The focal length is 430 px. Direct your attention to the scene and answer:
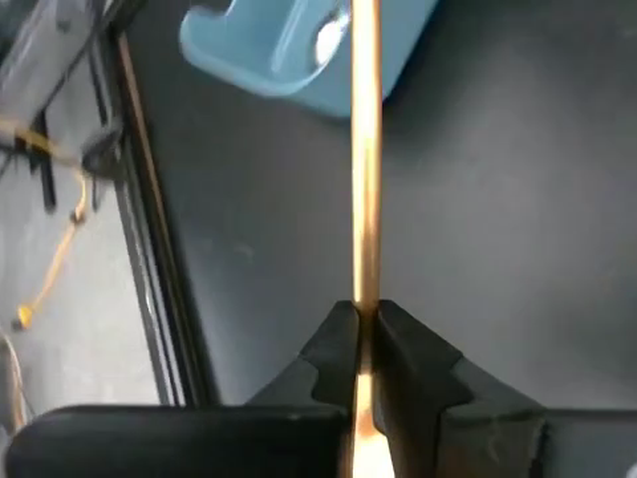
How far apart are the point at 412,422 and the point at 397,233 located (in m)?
0.208

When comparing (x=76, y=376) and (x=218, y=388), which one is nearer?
(x=218, y=388)

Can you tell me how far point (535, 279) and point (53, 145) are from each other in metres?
2.995

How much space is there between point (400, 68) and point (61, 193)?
107.12 inches

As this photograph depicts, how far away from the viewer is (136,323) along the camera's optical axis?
1902mm

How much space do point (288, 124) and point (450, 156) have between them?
0.448 ft

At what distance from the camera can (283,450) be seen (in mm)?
35

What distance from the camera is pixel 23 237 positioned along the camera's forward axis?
2.762 metres

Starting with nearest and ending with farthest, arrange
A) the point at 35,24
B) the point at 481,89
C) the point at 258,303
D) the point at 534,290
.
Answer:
the point at 534,290 < the point at 481,89 < the point at 258,303 < the point at 35,24

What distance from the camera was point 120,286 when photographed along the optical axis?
201.0 cm

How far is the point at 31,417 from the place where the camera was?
2.413m

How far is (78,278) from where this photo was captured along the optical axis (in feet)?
7.404

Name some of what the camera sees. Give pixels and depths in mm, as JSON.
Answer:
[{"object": "thin gold spoon", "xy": [365, 159], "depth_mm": 96}]

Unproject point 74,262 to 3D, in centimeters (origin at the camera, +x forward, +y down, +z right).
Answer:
(230.5, 12.5, -130.9)

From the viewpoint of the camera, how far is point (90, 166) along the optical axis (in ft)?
1.538

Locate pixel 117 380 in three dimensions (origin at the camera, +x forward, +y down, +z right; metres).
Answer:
(1.943, 0.643, -0.915)

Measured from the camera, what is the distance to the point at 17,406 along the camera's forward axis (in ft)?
8.258

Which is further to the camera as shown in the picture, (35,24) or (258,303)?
(35,24)
